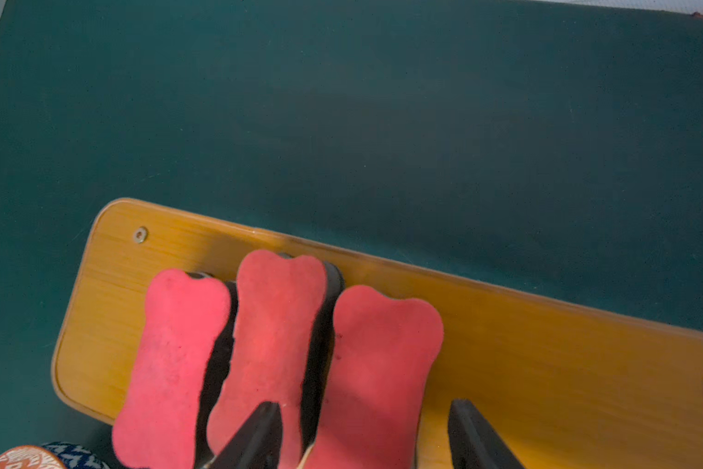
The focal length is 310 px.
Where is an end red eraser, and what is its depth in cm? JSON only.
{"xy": [376, 375], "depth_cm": 10.2}
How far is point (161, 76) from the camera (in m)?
0.365
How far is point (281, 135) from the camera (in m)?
0.320
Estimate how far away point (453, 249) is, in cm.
26.8
